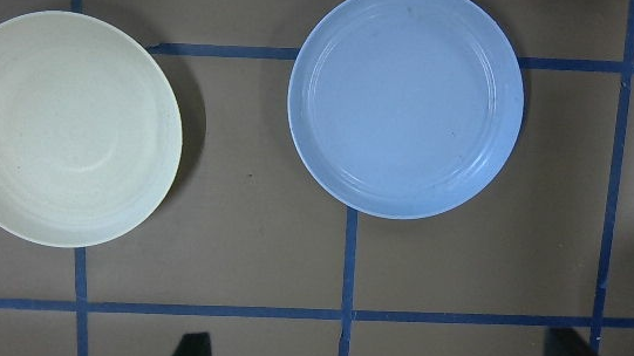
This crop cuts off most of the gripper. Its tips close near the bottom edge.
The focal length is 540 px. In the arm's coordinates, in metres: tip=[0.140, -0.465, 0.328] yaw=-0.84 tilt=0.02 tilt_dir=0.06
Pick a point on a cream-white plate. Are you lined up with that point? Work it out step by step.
Cream-white plate: pixel (69, 141)
Where the gripper would land: (345, 182)
Gap right in the picture ≈ -0.244 m
Gap up in the picture ≈ 0.042 m
Picture right, in the arm's axes = (cos(yaw), sin(yaw)) = (cos(-0.84), sin(-0.84)) = (0.667, -0.745)
Picture up, in the arm's axes = (-sin(yaw), cos(yaw)) = (0.745, 0.667)
Move = gap right × picture right + gap up × picture up = -0.244 × (0.667, -0.745) + 0.042 × (0.745, 0.667) = (-0.131, 0.210) m
New position = tip + move = (0.140, -0.465) + (-0.131, 0.210) = (0.009, -0.255) m
Length of the move = √((-0.131)² + 0.210²) = 0.248 m
Lined up (within 0.02 m)? 0.248 ≥ 0.02, so no
